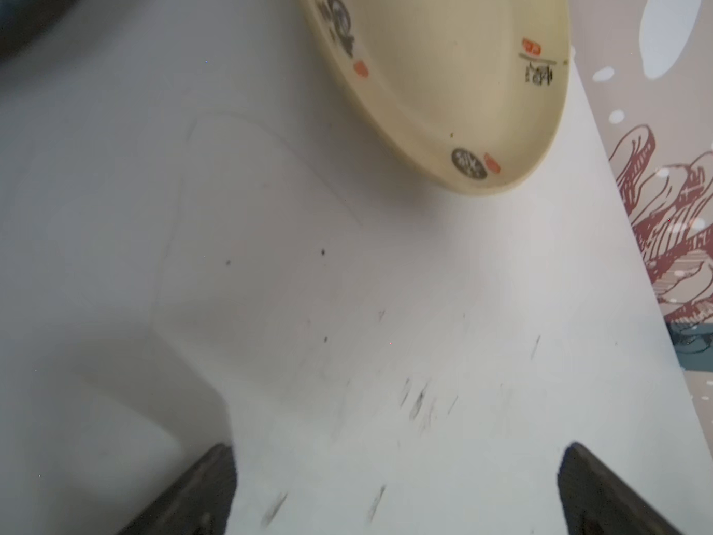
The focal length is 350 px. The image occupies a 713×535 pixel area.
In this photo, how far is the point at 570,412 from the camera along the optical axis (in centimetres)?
20.9

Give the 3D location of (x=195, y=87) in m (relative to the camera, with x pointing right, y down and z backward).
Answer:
(-0.042, -0.044, -0.096)

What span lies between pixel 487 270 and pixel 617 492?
103 millimetres

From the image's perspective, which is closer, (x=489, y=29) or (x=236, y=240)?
(x=236, y=240)

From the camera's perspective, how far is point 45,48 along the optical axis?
8.1cm

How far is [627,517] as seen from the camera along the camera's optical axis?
0.210 feet

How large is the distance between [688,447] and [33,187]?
1.881ft

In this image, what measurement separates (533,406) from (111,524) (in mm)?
184

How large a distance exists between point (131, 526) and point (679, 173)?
13.22 inches

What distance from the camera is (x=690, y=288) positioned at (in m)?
0.289

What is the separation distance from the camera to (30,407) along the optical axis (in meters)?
0.082

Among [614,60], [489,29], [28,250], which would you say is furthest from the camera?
[614,60]

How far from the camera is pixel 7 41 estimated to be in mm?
74

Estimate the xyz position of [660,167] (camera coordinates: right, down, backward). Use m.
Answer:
(0.224, -0.069, -0.232)

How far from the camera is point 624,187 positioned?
25.9 cm

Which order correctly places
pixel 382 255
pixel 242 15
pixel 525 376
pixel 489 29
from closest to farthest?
pixel 242 15, pixel 382 255, pixel 489 29, pixel 525 376

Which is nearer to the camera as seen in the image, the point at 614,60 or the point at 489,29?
the point at 489,29

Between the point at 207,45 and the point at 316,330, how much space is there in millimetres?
81

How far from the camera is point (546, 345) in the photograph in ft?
0.631

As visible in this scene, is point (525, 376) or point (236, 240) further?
point (525, 376)

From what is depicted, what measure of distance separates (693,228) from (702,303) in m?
0.092

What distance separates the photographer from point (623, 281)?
253 millimetres

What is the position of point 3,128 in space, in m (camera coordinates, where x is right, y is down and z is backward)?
(-0.071, -0.026, -0.079)
